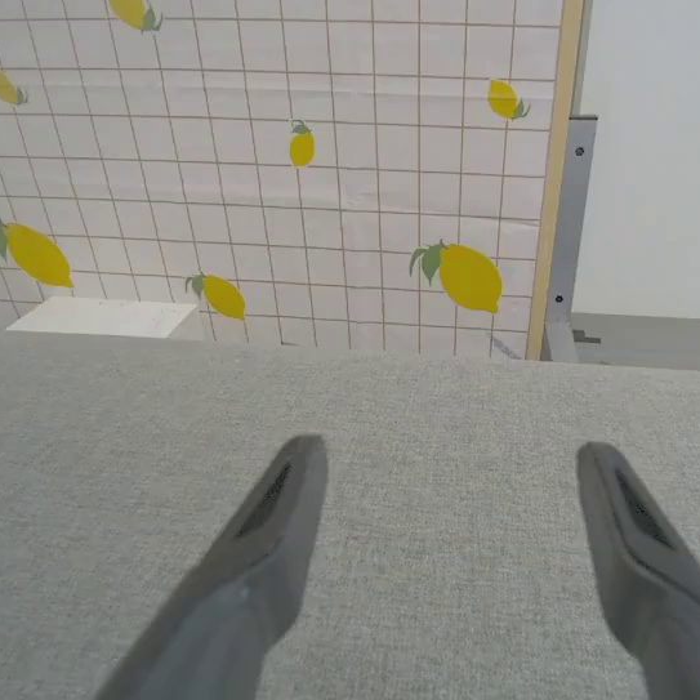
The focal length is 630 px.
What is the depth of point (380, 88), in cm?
68.4
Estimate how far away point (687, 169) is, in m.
0.846
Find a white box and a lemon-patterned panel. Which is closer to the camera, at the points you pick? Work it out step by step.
White box: at (101, 313), depth: about 84.0 cm
Lemon-patterned panel: at (120, 130), depth: about 73.7 cm
Comparison: 73.7 < 84.0
Answer: lemon-patterned panel
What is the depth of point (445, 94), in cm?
68.1
